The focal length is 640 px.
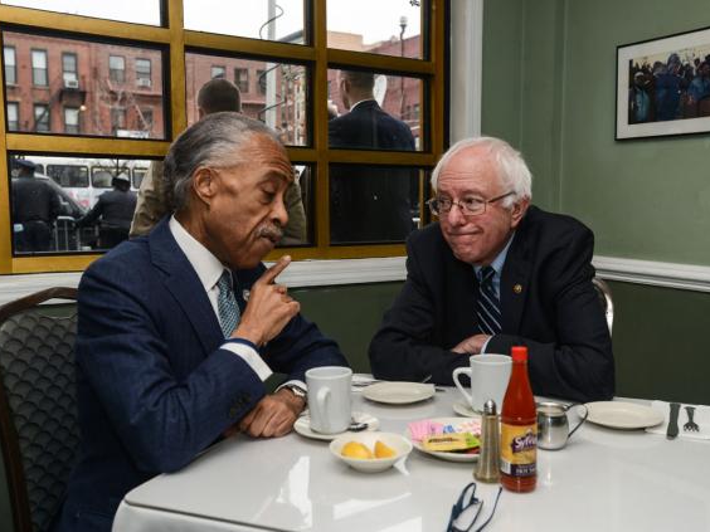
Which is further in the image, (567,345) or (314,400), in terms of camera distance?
(567,345)

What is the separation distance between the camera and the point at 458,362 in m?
1.58

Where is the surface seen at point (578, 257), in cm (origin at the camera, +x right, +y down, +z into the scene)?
(63, -2, 181)

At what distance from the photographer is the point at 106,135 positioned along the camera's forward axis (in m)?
2.41

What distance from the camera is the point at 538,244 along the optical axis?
1850 mm

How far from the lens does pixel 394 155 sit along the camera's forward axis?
2973 millimetres

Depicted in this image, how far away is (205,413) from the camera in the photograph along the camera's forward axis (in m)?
1.13

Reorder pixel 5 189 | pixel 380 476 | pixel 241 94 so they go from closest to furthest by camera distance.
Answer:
pixel 380 476, pixel 5 189, pixel 241 94

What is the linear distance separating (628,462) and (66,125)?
2.14m

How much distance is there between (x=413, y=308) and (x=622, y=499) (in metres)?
1.00

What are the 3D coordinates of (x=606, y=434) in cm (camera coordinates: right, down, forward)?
(47, 32, 120)

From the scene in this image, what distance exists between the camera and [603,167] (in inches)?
116

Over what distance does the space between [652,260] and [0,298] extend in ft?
8.21

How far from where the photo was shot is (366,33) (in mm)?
2925

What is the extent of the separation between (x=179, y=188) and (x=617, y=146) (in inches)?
85.1

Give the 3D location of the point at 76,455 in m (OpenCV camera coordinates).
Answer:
(-0.62, 0.42, 1.45)

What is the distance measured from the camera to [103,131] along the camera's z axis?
2.41 meters

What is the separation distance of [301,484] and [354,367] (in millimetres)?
1863

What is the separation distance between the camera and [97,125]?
2405 mm

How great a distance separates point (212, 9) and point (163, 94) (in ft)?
1.33

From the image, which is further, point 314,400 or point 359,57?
point 359,57

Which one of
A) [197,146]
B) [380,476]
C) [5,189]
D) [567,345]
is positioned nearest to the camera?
[380,476]

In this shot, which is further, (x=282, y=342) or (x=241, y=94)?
(x=241, y=94)
